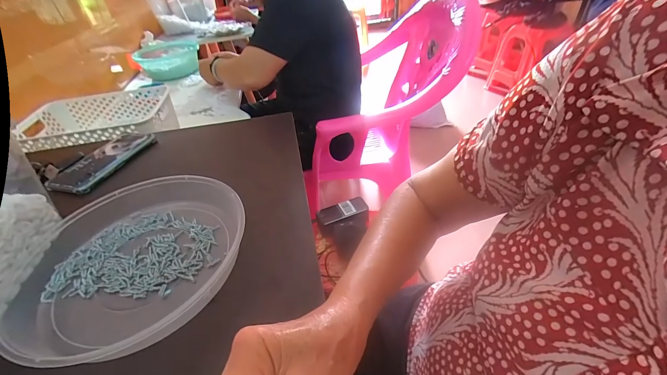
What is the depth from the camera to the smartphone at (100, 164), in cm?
52.2
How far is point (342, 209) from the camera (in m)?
0.754
